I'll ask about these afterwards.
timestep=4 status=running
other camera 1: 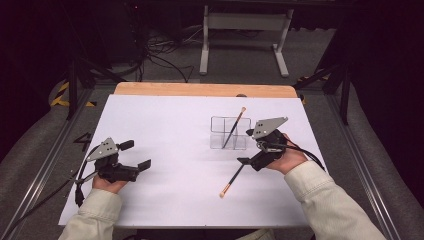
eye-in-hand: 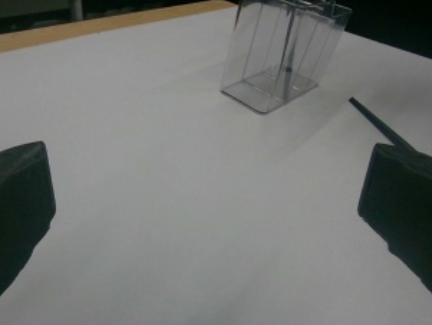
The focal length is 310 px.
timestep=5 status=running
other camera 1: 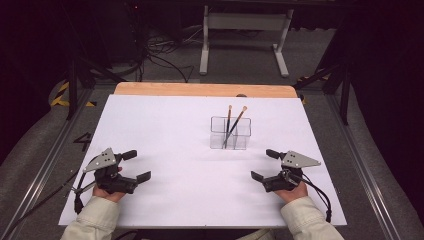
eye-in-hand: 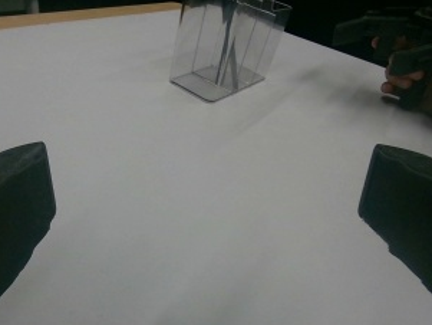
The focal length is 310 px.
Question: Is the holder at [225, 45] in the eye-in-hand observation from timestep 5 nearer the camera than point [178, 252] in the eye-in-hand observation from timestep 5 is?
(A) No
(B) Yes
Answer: (A)

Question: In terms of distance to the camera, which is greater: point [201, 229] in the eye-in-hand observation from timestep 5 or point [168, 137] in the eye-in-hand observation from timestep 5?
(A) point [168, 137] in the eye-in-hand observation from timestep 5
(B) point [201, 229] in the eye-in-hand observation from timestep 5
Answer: (A)

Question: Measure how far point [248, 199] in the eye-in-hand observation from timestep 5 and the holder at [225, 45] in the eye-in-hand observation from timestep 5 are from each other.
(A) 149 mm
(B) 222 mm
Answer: (A)

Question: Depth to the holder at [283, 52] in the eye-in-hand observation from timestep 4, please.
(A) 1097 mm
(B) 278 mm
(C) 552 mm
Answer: (B)

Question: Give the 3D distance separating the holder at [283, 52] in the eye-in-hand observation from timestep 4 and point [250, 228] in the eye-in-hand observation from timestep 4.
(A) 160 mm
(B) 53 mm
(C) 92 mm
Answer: (A)

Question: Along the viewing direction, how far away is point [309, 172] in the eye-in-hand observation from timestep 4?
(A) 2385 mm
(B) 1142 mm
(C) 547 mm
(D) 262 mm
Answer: (D)

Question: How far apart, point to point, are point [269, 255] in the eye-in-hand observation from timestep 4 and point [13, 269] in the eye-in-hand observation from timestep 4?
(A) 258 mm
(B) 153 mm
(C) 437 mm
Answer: (B)

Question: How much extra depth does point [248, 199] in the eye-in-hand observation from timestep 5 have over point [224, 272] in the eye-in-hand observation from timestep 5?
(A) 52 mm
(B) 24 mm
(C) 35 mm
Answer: (A)

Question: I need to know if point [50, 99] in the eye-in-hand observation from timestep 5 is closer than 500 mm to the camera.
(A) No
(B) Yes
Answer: (B)

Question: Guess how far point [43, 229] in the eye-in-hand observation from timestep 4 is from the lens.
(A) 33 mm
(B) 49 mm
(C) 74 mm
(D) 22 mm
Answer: (C)

